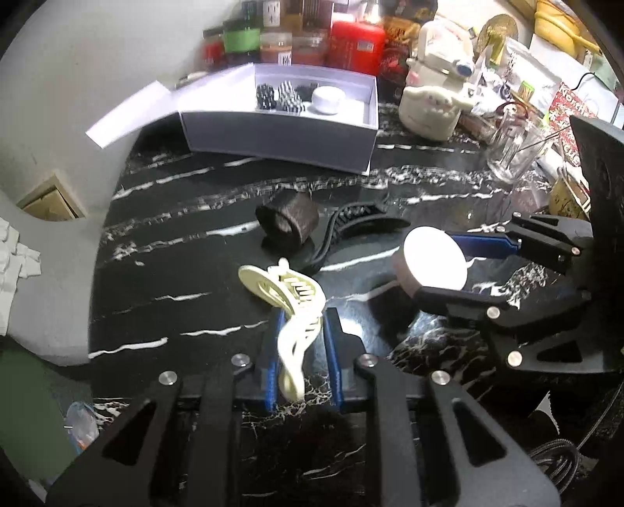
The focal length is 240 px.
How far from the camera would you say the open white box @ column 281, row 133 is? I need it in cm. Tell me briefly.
22.8 cm or so.
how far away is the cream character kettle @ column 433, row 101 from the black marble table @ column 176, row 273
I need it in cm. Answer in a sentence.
It comes to 35.8 cm.
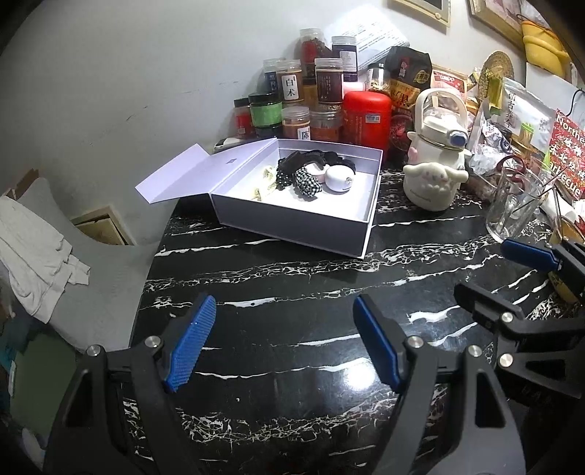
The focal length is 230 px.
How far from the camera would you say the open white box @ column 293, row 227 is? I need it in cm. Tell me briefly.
28.7 cm or so.
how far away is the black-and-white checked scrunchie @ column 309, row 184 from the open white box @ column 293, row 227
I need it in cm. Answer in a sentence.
It comes to 9.5 cm.
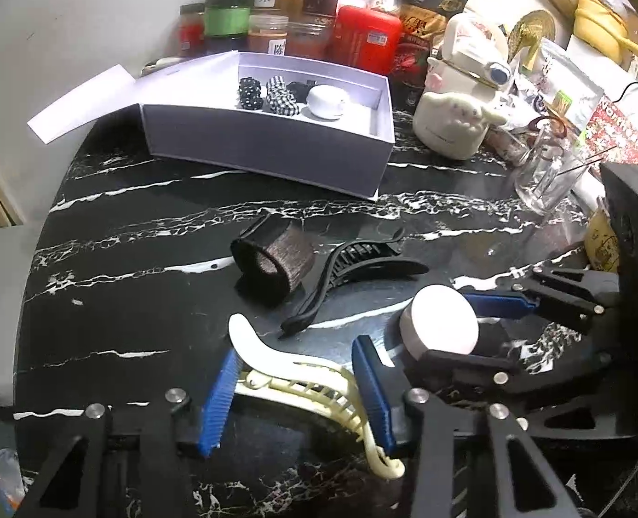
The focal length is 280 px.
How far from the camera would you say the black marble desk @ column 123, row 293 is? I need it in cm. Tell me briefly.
14.9 cm or so.
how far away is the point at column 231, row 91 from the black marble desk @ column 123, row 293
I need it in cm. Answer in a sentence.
It comes to 32.5 cm.
